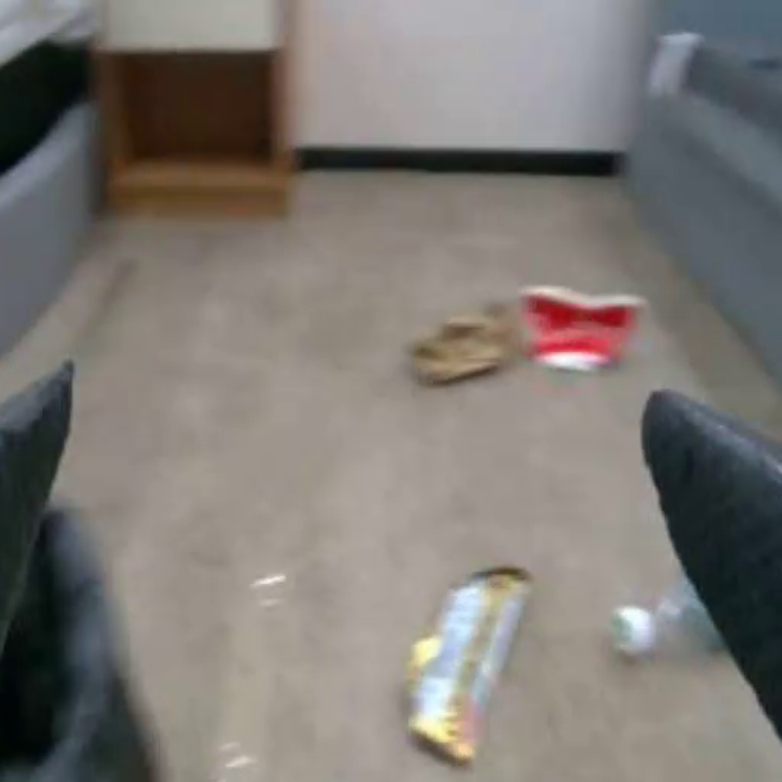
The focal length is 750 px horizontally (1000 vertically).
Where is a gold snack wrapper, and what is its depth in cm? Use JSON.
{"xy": [459, 662], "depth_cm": 61.5}
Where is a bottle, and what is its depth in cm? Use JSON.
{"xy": [677, 628], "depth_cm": 63.4}
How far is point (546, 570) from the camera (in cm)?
69.0
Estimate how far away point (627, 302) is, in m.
1.067
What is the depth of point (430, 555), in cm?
70.5
